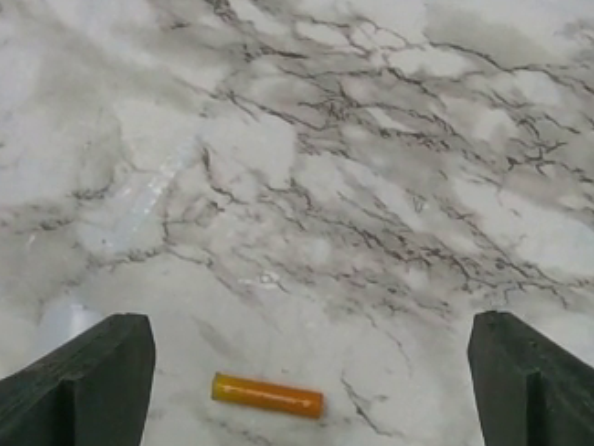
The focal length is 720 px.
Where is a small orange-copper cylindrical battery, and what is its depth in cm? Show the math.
Position in the image: (231, 388)
Endpoints: (212, 385), (321, 407)
Apparent size = √((321 - 212)² + (407 - 385)²) = 111 px
True size ≈ 4.3 cm
Depth = focal length × true size / apparent size = 720 × 4.3 / 111 = 27.9 cm
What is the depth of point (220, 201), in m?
0.301
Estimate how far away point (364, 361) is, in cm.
28.5
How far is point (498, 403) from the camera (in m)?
0.130
